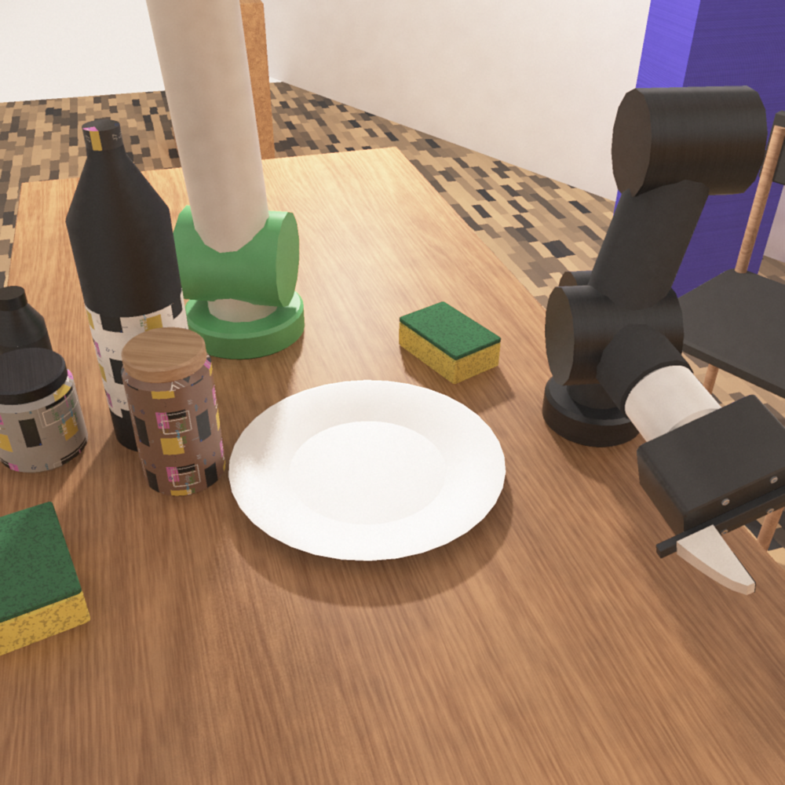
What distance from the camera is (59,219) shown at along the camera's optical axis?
4.193ft

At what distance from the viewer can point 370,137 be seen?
13.970 feet

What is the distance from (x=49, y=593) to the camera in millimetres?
627

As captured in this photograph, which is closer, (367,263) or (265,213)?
(265,213)

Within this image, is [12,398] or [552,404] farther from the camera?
[552,404]

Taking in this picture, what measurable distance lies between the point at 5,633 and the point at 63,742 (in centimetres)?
9.9

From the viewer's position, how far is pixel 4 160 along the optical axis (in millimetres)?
3943

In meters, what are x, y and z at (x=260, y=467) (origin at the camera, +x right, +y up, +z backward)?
(-0.126, -0.071, -0.791)

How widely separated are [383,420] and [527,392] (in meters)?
0.169

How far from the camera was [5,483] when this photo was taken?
78.6 cm

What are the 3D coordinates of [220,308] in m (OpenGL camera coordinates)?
(-0.198, 0.097, -0.959)

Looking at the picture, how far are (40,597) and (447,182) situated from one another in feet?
11.066

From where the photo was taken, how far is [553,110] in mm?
3664

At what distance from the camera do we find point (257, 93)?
11.914ft

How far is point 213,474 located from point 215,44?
392 mm

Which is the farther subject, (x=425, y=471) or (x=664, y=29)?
(x=664, y=29)

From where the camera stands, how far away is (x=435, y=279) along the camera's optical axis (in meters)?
1.130
